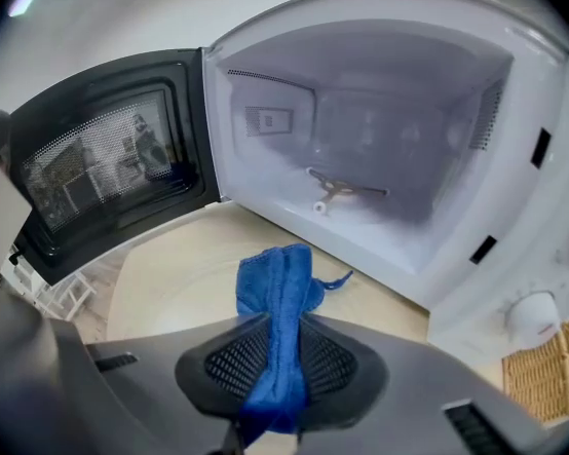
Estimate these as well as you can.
<question>how much behind the spot at column 321, row 311 is the spot at column 207, row 255</question>
<answer>5.0 centimeters</answer>
<question>Which is nearer in depth, the three-arm support or the spot at column 340, row 105? Write unknown for anything that's not in the picture.</question>
<answer>the three-arm support</answer>
<question>Less than 8 centimeters between the lens and the spot at column 326, row 239? (yes/no)</question>
<answer>no</answer>
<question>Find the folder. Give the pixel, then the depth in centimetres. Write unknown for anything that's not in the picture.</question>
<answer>unknown</answer>
<question>Point to a blue cloth, then give the depth in centimetres. Write unknown for anything that's not in the picture.</question>
<answer>column 278, row 288, 10.6 centimeters</answer>
